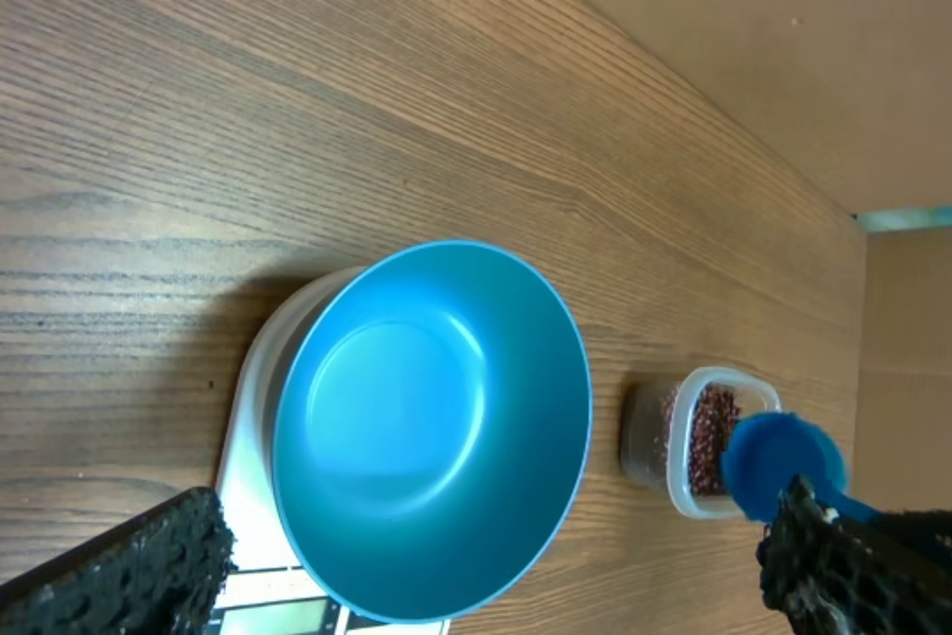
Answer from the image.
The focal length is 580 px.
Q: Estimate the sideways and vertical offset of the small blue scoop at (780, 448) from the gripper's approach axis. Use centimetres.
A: It's 21 centimetres to the right and 22 centimetres down in the gripper's frame.
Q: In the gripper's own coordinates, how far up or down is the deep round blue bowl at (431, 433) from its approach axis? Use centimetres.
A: Go 12 centimetres down.
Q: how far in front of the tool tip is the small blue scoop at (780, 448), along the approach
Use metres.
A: Estimated 0.29 metres.
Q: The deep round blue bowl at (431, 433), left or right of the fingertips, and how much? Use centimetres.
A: My estimate is 4 centimetres to the left.
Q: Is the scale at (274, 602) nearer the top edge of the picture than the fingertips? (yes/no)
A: No.
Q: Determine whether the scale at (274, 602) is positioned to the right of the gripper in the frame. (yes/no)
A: no
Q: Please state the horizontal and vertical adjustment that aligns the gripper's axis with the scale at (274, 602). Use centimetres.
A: In the tool frame, pointing the fingers straight at the scale at (274, 602) calls for a shift of 12 centimetres to the left and 18 centimetres down.
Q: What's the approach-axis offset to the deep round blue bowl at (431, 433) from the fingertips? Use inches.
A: About 7 inches along the axis.
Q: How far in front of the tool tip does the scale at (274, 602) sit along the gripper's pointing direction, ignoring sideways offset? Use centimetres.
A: Something like 12 centimetres.
